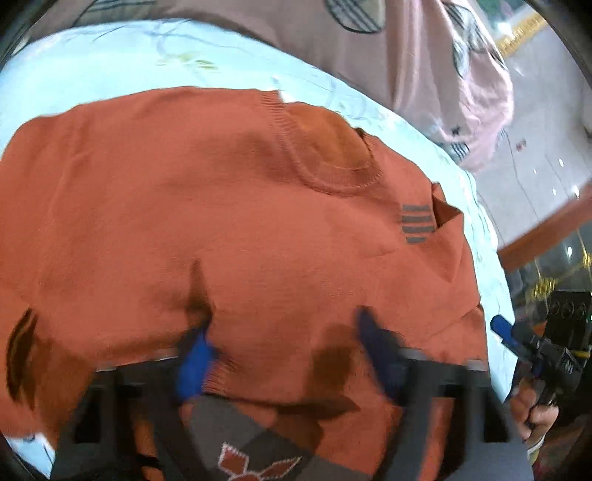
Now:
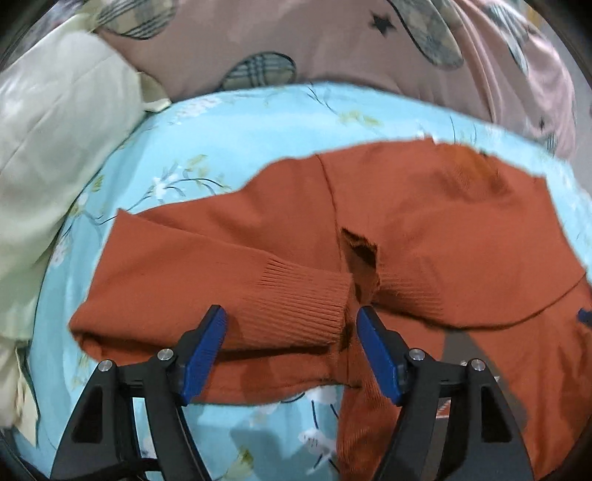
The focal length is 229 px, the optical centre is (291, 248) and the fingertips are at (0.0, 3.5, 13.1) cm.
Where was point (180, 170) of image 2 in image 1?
out of view
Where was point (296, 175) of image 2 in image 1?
[36, 143]
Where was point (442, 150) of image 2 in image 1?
[290, 110]
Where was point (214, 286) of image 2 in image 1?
out of view
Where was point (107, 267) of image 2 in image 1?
out of view
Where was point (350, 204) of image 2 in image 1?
[87, 180]
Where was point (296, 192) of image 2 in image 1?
[25, 170]
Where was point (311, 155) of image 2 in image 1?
[70, 110]
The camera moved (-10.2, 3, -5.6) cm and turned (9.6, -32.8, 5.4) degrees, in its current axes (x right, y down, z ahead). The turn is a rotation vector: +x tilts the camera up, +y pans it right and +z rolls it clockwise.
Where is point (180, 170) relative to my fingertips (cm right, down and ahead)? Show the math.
Match in image 1: out of view, so can't triangulate
Depth ≈ 21.7 cm
Right of the camera ≈ -12.0 cm
Down from the camera ≈ -8.5 cm
Offset = (right, down, depth) - fingertips = (-12.0, -8.5, 21.7) - (0.0, 3.5, 13.1) = (-12.0, -12.0, 8.6) cm
Would the fingertips close on that exact spot? no
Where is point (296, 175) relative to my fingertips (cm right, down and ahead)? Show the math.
Match in image 1: (36, 143)
Lens distortion: too large to triangulate
Depth ≈ 19.1 cm
Right of the camera ≈ 0.4 cm
Down from the camera ≈ -6.3 cm
Offset = (right, down, depth) - fingertips = (0.4, -6.3, 19.1) - (0.0, 3.5, 13.1) = (0.4, -9.8, 6.0) cm
Would the fingertips close on that exact spot? no
